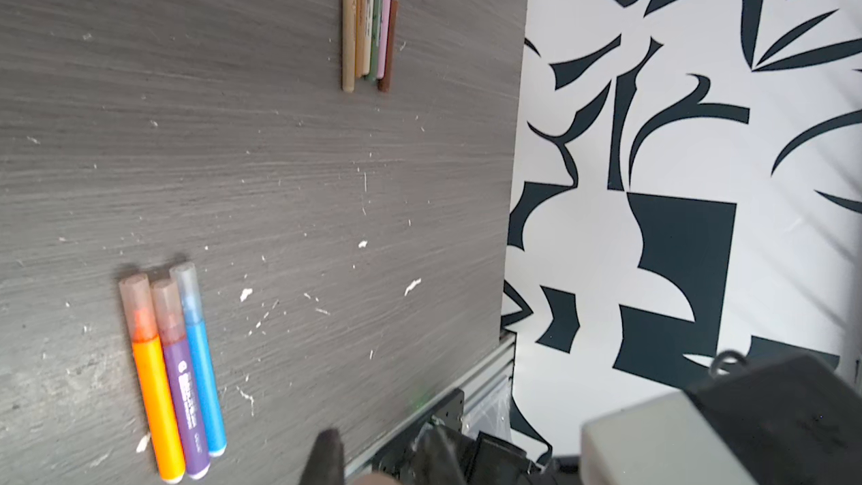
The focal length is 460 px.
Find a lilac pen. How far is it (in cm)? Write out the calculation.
Pixel: (165, 295)
Opposite edges: (162, 279), (200, 478)
Apparent size = √((200 − 162)² + (478 − 279)²) = 203 px
True size ≈ 13.5 cm
Depth = focal length × true size / apparent size = 460 × 13.5 / 203 = 30.6 cm
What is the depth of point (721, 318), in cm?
63.9
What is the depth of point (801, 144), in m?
0.580
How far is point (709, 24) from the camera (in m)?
0.631
